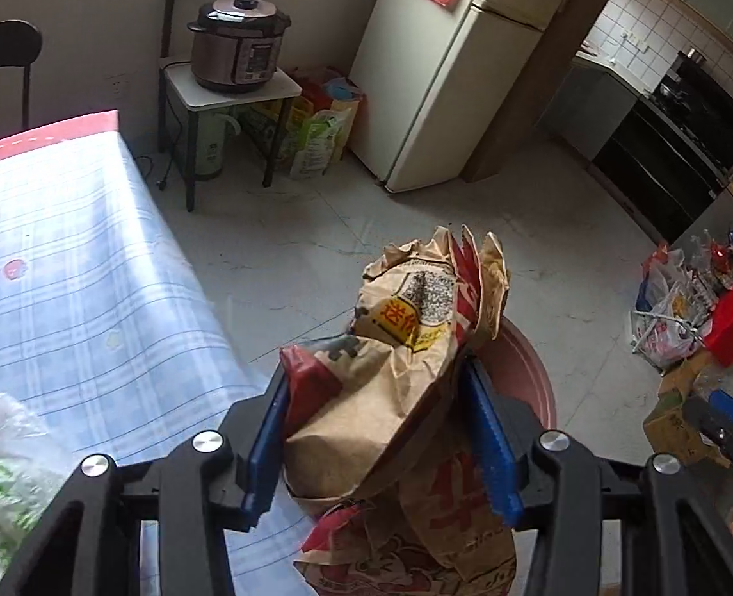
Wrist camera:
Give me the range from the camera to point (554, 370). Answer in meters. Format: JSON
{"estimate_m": 1.374}

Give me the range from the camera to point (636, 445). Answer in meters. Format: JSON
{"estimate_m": 1.284}

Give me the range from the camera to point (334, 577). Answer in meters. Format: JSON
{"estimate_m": 0.098}

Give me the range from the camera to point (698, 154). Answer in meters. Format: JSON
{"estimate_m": 1.859}

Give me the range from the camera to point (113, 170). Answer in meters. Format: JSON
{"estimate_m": 0.344}

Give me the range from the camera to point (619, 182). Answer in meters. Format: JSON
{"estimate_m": 2.445}

